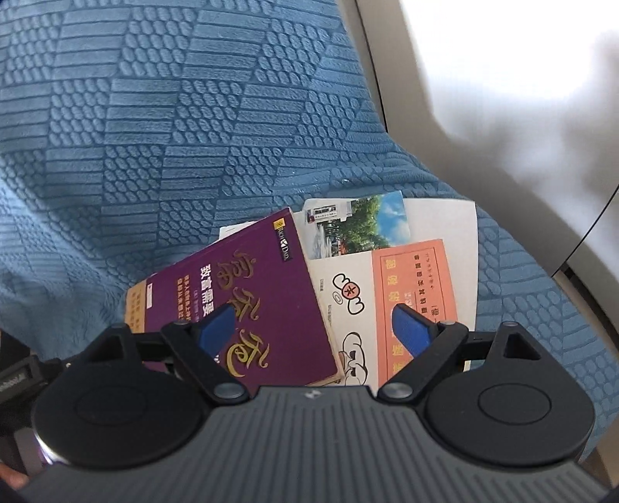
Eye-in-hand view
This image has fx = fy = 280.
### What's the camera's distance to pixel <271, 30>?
18.6cm

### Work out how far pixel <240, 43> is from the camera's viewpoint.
18.5cm

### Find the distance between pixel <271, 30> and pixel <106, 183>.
19.2cm

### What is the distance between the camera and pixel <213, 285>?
24.2cm

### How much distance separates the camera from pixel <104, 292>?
30.5cm

